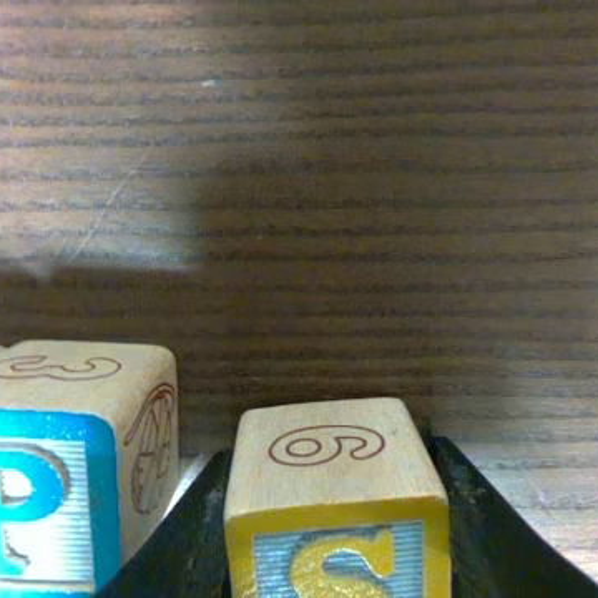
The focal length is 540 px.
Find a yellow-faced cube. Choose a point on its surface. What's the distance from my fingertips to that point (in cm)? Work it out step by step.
Where the fingertips would meet: at (322, 495), depth ≈ 9.5 cm
Yellow-faced cube: at (334, 497), depth ≈ 7.2 cm
Forward = object depth − fingertip depth = 7.2 − 9.5 = -2.3 cm
Right of the fingertips ≈ 0.2 cm
Down from the fingertips ≈ -0.8 cm
Straight-line distance = √(forward² + right² + down²) = √((-2.3)² + 0.2² + (-0.8)²) = 2.4 cm
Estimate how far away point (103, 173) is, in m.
0.09
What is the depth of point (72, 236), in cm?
9.5
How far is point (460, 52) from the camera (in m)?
0.09
